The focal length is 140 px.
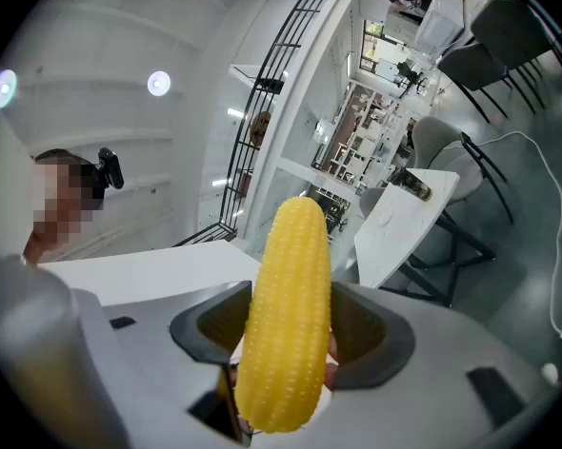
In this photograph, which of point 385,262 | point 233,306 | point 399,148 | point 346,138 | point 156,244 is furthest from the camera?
point 346,138

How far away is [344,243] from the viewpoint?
4657 millimetres

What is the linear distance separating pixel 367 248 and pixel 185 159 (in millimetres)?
5208

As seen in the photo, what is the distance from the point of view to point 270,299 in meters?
0.093

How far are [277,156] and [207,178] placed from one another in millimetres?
3382

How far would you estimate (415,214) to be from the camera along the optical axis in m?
0.505

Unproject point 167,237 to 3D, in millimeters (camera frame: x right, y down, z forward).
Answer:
(-4280, 538, 4678)

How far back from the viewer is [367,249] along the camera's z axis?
0.857 m

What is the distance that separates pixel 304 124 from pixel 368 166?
222.8 centimetres

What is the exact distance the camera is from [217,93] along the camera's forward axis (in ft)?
10.880

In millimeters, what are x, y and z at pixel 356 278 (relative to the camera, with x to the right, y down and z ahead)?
(637, 467, 1102)

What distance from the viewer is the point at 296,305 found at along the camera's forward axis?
88 millimetres

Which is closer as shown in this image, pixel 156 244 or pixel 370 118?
pixel 370 118

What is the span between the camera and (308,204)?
0.125m

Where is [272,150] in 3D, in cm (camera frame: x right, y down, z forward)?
(-18.4, -156.5, 282.9)

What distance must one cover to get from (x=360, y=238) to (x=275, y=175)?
2629mm

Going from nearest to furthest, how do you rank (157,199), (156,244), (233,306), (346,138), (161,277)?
(233,306) → (161,277) → (157,199) → (156,244) → (346,138)

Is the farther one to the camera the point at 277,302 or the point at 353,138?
the point at 353,138

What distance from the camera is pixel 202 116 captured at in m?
3.476

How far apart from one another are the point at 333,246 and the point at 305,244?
6.063 metres

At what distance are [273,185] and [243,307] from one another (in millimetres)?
3570

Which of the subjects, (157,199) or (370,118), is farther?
(157,199)

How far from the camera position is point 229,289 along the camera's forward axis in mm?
88
